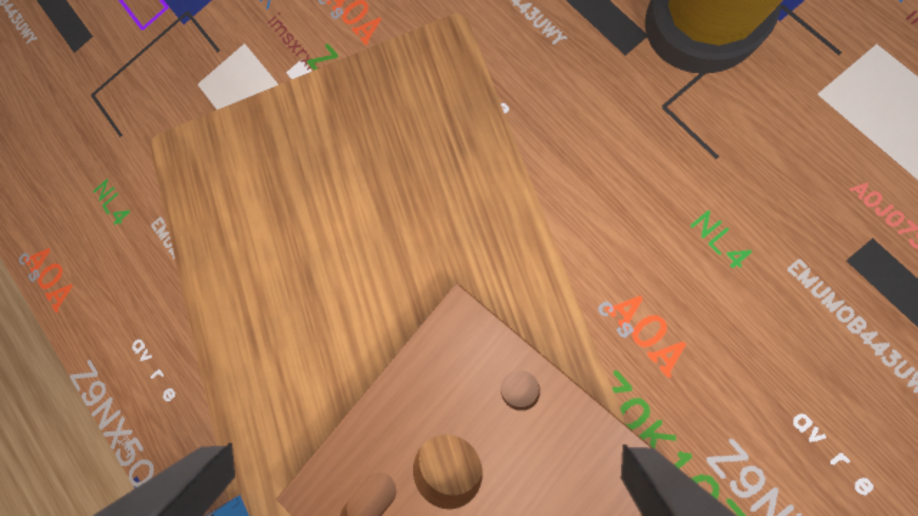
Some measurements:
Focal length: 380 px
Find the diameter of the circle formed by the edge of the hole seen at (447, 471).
5 cm
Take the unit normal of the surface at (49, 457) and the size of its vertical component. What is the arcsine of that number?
0 deg
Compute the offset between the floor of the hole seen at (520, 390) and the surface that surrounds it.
1 cm
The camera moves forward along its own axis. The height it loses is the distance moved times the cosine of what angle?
10 deg
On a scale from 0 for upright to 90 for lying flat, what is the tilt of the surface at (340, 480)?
90 deg
